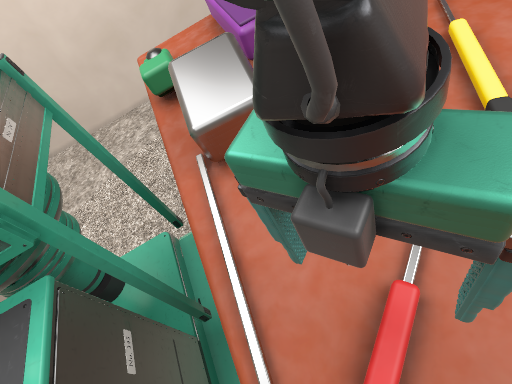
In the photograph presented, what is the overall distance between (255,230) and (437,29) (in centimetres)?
50.2

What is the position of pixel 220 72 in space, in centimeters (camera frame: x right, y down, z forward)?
(-5.9, -20.0, 51.2)

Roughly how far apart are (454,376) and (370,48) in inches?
13.01

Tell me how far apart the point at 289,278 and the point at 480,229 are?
0.959 ft

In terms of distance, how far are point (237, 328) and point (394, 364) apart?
0.580 ft

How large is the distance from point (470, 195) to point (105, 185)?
6.979 feet

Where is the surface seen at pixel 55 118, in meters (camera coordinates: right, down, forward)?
(-0.507, -0.186, 0.775)

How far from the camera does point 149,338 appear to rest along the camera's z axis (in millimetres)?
691

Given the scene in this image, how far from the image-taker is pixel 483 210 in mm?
107

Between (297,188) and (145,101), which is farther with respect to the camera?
(145,101)

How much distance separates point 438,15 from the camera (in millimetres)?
586

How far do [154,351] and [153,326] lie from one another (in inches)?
2.49

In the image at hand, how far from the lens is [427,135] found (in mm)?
114

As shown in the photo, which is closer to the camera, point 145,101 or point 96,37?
point 96,37

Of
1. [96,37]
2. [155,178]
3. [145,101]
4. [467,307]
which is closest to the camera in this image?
[467,307]

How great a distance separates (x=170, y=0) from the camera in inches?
80.27

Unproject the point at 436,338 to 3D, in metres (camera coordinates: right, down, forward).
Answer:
(0.178, 0.144, 0.302)

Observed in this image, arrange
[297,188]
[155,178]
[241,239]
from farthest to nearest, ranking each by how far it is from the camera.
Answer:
[155,178]
[241,239]
[297,188]

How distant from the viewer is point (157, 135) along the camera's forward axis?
2.09 metres

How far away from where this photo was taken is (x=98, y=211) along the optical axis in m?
1.83

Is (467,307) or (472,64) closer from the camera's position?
(467,307)

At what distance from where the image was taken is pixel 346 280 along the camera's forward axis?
0.36 meters

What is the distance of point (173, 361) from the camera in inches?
28.75
